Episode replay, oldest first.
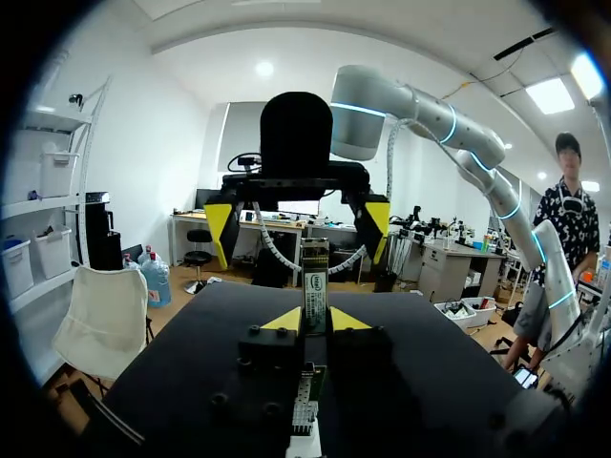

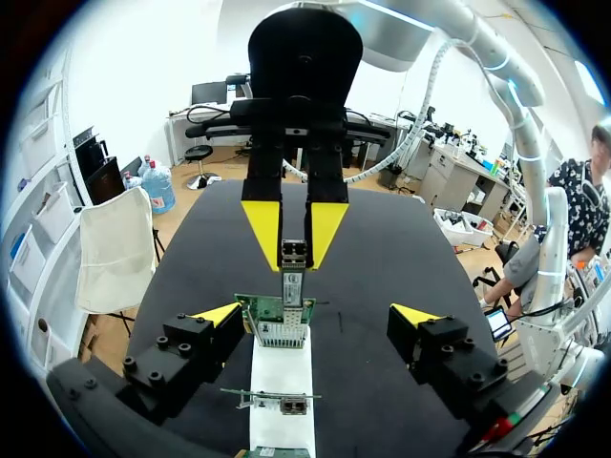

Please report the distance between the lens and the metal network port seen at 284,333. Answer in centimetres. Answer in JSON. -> {"estimate_cm": 20}
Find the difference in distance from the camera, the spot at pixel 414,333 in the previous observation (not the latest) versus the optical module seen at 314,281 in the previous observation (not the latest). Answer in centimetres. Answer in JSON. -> {"estimate_cm": 27}
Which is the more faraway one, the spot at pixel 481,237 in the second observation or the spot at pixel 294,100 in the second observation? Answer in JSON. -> {"estimate": "spot at pixel 481,237 in the second observation"}
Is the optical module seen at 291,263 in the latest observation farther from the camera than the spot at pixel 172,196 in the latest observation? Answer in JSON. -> {"estimate": false}
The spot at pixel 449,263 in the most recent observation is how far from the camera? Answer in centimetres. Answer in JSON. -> {"estimate_cm": 41}
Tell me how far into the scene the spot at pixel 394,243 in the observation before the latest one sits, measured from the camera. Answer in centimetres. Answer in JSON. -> {"estimate_cm": 256}
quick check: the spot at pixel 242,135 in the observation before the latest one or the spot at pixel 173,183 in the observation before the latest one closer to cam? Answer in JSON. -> {"estimate": "spot at pixel 173,183 in the observation before the latest one"}
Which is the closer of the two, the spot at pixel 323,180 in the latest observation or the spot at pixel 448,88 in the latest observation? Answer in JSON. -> {"estimate": "spot at pixel 323,180 in the latest observation"}
